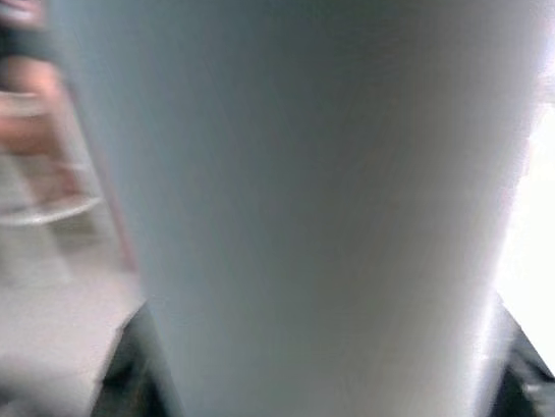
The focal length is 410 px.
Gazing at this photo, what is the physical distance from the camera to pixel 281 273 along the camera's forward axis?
5.1 cm

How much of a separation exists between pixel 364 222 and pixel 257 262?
0.014 meters

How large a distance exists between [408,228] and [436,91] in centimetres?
1.5

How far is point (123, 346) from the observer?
0.218 feet

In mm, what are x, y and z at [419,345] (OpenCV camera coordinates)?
(19, 19, 58)

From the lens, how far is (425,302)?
0.054 m

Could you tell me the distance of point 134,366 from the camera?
0.064 metres

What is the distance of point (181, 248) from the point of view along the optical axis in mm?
56

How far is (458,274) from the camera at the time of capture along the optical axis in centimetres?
5.4

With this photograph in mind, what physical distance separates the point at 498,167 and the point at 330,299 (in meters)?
0.025

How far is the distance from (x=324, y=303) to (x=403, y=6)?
3.5 cm

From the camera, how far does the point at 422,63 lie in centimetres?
4.2

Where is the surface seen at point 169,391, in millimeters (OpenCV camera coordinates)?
(-17, 29, 67)

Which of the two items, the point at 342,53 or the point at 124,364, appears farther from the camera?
the point at 124,364

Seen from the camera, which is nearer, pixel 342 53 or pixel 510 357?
pixel 342 53

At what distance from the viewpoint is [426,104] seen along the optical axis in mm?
43

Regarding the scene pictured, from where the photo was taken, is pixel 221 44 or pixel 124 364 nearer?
pixel 221 44

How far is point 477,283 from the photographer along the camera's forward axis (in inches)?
2.20

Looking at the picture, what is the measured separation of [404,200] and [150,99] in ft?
0.101

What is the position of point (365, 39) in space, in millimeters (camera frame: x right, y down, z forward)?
(9, -17, 41)
